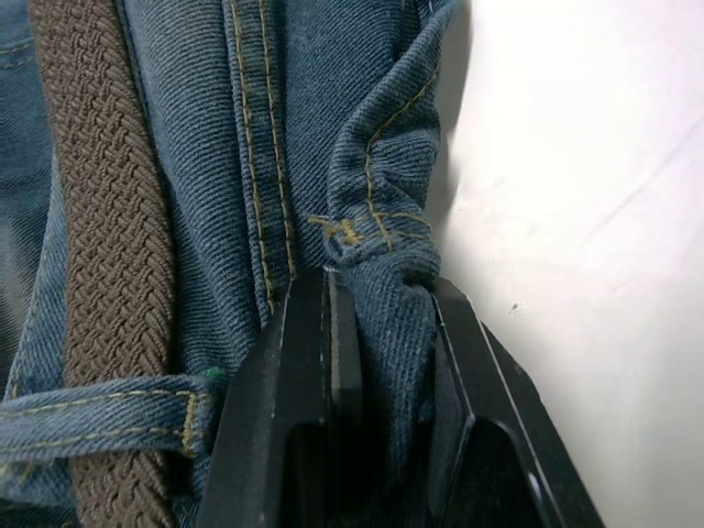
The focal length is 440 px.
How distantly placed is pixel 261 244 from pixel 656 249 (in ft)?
0.261

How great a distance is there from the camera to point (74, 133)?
0.100 metres

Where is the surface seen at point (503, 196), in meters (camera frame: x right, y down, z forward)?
(0.035, -0.015, 0.099)

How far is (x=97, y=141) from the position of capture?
99mm

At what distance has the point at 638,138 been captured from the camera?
90 millimetres

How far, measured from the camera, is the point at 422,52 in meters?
0.093

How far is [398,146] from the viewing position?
0.092m

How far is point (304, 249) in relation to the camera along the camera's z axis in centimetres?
9.1

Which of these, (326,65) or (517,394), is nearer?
(517,394)

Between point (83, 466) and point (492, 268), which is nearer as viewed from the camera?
point (83, 466)

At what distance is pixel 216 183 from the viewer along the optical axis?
0.090 metres

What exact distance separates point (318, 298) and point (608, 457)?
6.3 cm

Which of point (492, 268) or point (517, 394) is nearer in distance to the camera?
point (517, 394)

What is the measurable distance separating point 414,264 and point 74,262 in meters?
0.072

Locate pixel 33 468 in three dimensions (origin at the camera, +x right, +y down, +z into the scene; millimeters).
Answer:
(-53, 34, 72)

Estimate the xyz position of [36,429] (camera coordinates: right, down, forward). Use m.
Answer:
(-0.052, 0.028, 0.072)

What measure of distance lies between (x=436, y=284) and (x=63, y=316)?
0.079 m

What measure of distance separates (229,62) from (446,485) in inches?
3.59

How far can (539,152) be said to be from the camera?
9.7cm

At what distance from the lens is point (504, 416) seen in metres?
0.058

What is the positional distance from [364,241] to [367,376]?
0.97 inches
